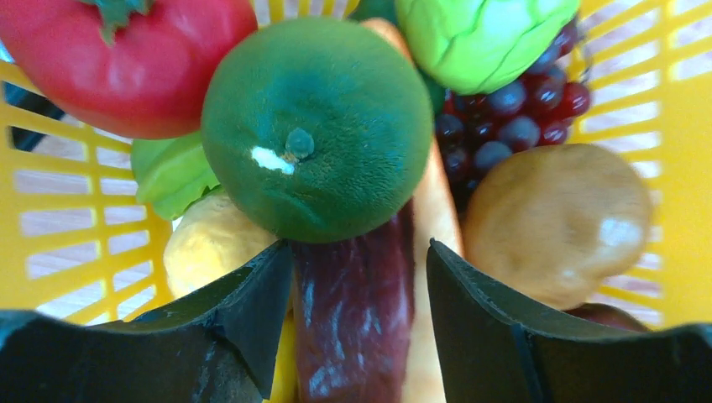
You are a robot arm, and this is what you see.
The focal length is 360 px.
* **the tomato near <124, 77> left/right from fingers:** left 3 inches
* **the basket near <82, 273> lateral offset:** left 5 inches
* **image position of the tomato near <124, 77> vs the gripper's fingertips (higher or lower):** higher
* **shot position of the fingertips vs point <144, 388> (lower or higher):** higher
